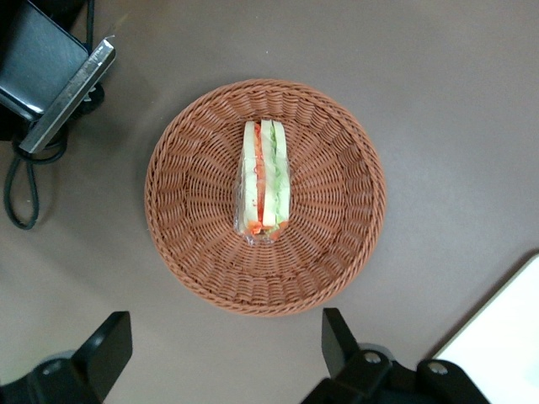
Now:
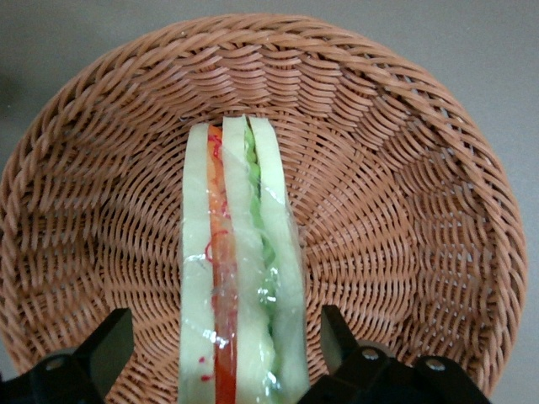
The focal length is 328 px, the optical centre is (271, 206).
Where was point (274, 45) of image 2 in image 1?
[288, 93]
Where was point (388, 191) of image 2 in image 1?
[334, 163]
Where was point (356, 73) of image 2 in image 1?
[320, 108]
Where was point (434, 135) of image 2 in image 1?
[350, 137]
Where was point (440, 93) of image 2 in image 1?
[353, 120]
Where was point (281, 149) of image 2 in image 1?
[286, 137]
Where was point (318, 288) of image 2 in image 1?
[296, 207]
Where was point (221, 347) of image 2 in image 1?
[259, 197]
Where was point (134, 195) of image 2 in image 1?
[210, 153]
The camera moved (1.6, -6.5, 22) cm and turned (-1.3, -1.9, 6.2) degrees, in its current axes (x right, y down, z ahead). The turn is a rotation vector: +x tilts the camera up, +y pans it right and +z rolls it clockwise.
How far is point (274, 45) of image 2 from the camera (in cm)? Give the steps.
Match in image 1: (288, 93)
Lens distortion: small
With the camera's turn undone = (288, 93) rotated by (1.3, 1.9, -6.2) degrees = (286, 83)
Shift in y = 83 − 45 = 38 px
Pixels from centre = 83 − 206 = -123 px
Depth = (focal length × move down − pixels from centre × move ahead) ÷ shift = (328 × (-6.5) − (-123) × 22) ÷ 38 = (-2132 − (-2706)) ÷ 38 = 574 ÷ 38 = 15.1 cm
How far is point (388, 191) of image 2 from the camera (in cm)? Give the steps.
Match in image 1: (334, 163)
Lens distortion: small
With the camera's turn undone = (334, 163) rotated by (1.3, 1.9, -6.2) degrees = (340, 148)
Shift in x = 340 − 388 = -48 px
Pixels from centre = 340 − 271 = 69 px
Depth = (focal length × move right − pixels from centre × move ahead) ÷ shift = (328 × 1.6 − 69 × 22) ÷ (-48) = (524.8 − 1518) ÷ (-48) = -993.2 ÷ (-48) = 20.7 cm
